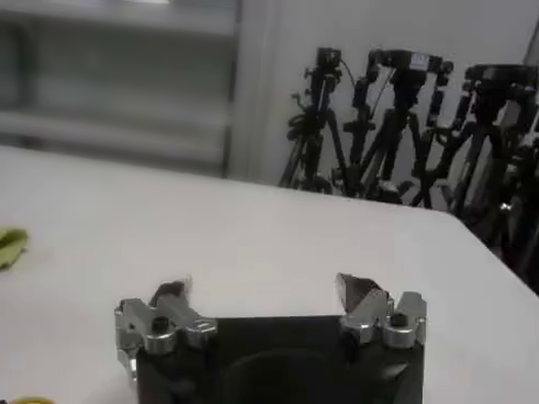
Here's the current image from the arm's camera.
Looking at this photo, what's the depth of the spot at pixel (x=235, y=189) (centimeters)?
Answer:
61.8 cm
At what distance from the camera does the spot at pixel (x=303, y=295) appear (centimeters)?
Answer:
35.7 cm
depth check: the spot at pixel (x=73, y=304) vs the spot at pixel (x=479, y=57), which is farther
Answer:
the spot at pixel (x=479, y=57)
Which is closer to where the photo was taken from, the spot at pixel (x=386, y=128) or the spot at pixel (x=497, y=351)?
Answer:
the spot at pixel (x=497, y=351)
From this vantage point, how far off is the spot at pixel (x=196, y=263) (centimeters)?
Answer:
38.2 cm
